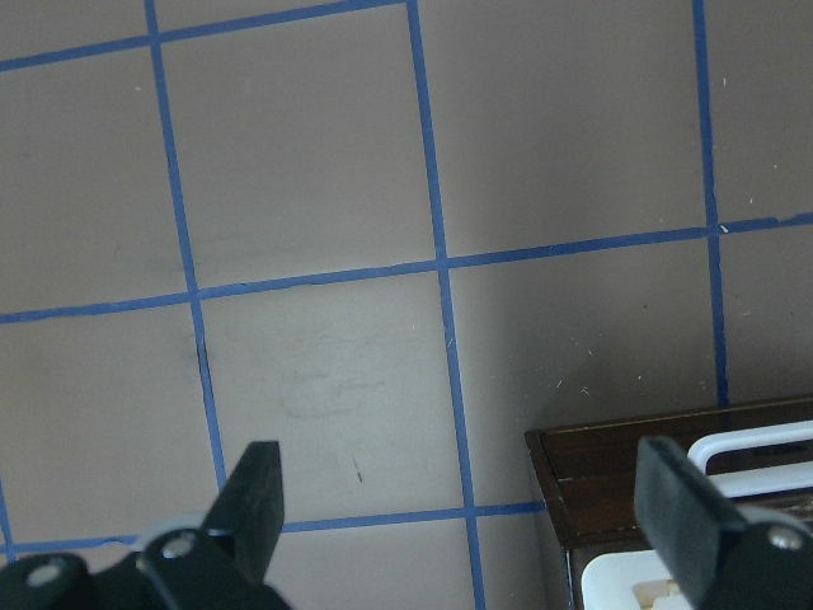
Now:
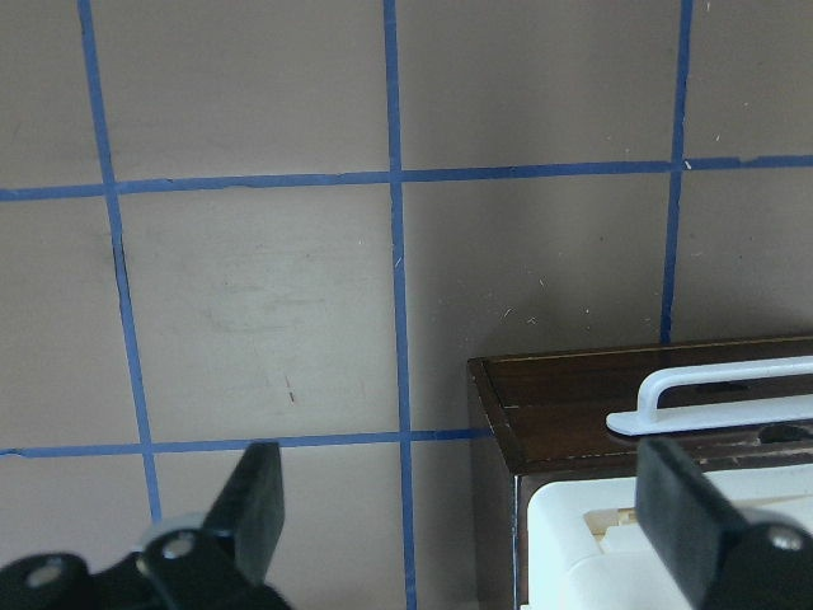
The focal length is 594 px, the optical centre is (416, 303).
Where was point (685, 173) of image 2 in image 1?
[722, 237]
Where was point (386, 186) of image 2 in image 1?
[434, 273]
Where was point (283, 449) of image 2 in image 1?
[355, 528]
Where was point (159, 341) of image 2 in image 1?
[238, 429]
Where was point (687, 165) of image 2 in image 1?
[724, 229]
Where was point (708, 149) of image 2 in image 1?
[742, 212]
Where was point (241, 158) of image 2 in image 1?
[304, 260]
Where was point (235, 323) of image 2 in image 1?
[305, 409]
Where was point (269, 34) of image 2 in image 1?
[323, 152]
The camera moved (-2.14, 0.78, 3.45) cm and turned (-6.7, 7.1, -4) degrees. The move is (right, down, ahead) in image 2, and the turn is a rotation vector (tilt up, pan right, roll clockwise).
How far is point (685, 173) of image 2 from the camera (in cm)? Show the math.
In image 1: (722, 237)
Lens distortion: small
With the camera's turn undone = (722, 237) rotated by (6.7, -7.1, 4) degrees = (644, 189)
Parallax in x = 644 - 685 = -41 px
Pixels from centre = 644 - 416 = 228 px
Depth = (focal length × move right - pixels from centre × move ahead) / parallax = (594 × (-2.14) - 228 × 3.45) / (-41) = (-1271.16 - 786.6) / (-41) = -2057.76 / (-41) = 50.2 cm
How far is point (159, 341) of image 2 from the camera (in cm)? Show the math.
In image 1: (238, 429)
Lens distortion: small
With the camera's turn undone = (238, 429) rotated by (6.7, -7.1, 4) degrees = (152, 346)
Parallax in x = 152 - 159 = -7 px, too small to triangulate
Depth by eye ≈ 52.4 cm
